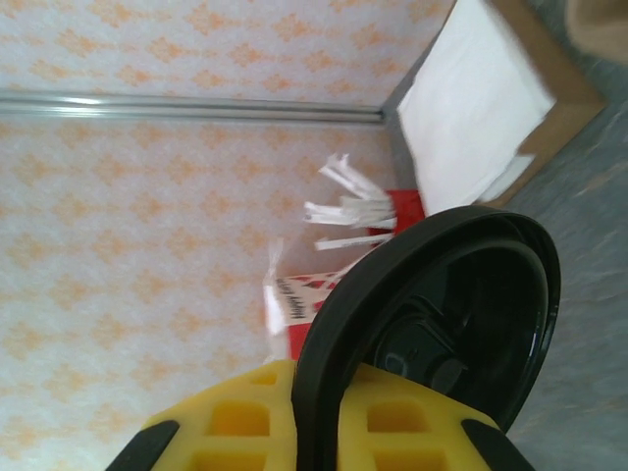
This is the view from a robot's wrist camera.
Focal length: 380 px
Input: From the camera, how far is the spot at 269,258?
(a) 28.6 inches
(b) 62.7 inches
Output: (a)
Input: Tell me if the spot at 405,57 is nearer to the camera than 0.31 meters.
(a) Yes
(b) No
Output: (b)
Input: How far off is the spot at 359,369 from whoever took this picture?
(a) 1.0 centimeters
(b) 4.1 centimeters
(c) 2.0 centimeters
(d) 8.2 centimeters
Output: (d)
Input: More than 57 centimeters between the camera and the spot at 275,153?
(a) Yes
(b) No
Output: (a)
